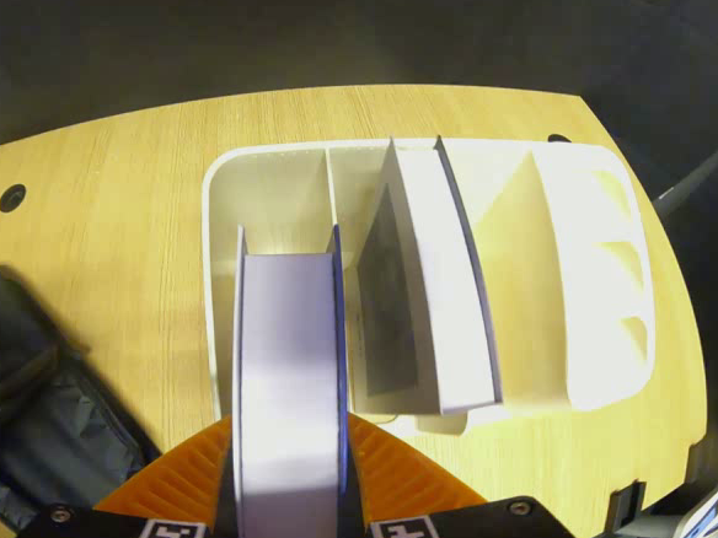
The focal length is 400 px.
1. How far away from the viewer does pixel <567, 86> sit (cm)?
55.2 cm.
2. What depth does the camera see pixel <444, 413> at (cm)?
15.0 cm.
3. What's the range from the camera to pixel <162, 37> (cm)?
35.5 cm.
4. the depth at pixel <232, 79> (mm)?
475 mm.
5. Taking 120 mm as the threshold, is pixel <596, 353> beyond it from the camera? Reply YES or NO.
YES.
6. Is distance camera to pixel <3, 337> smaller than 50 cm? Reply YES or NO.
YES.
